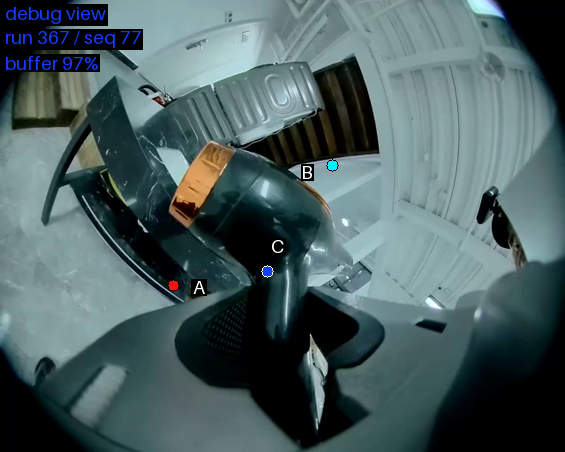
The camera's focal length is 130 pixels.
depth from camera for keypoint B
2.10 m
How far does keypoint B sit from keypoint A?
2.53 m
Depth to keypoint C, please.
0.10 m
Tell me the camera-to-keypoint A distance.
0.64 m
